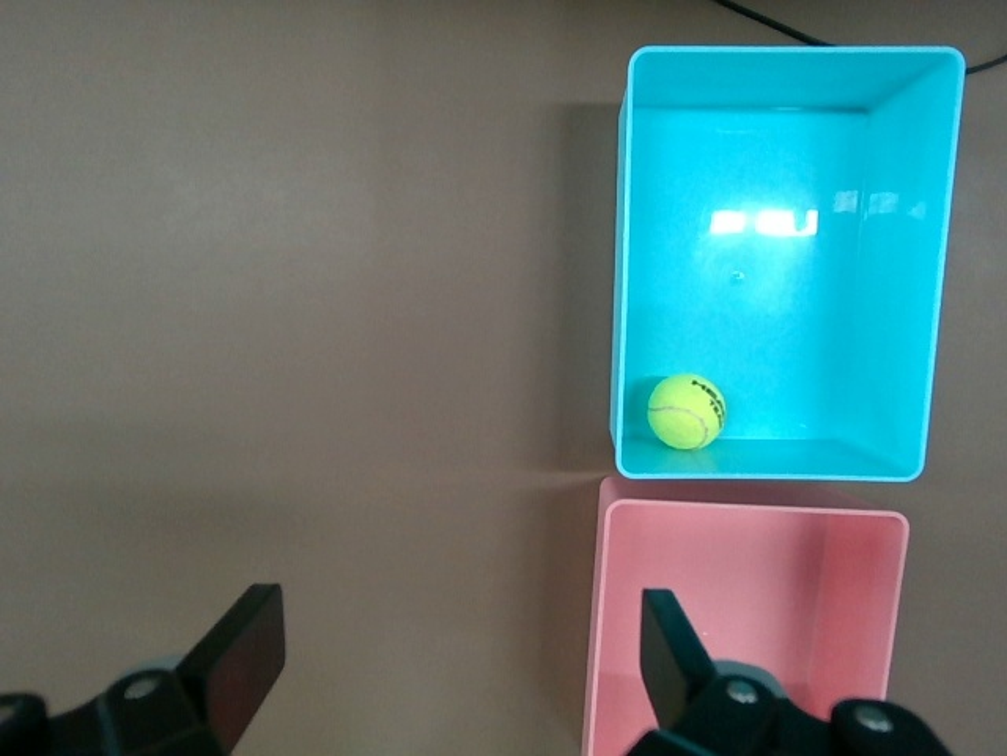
Width-wise, the yellow-green tennis ball located at [686, 408] comes in at 6.4 cm.
Taking depth into account, the blue bin located at [789, 172] and the yellow-green tennis ball located at [686, 408] are 23.4 cm apart.
